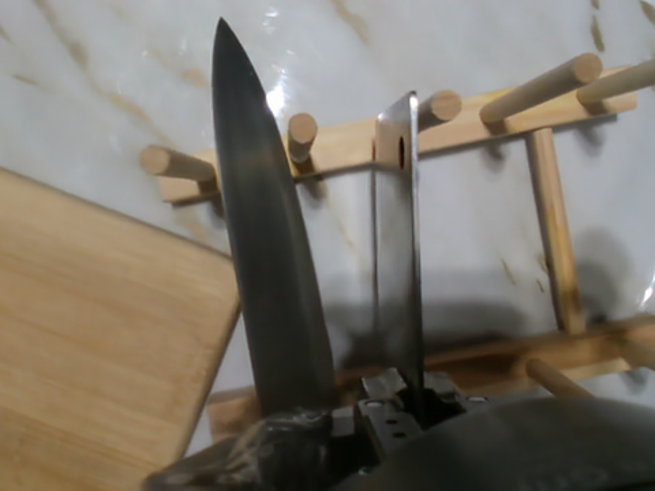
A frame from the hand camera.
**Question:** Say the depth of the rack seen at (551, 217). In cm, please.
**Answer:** That's 28.7 cm.

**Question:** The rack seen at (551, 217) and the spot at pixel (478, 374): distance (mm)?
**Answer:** That's roughly 79 mm.

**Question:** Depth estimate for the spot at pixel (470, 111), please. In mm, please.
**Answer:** Estimated at 274 mm.

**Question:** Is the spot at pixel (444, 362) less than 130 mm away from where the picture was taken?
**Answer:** Nope

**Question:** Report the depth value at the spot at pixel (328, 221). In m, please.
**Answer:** Its depth is about 0.290 m.

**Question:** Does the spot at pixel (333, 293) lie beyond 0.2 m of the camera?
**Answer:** Yep

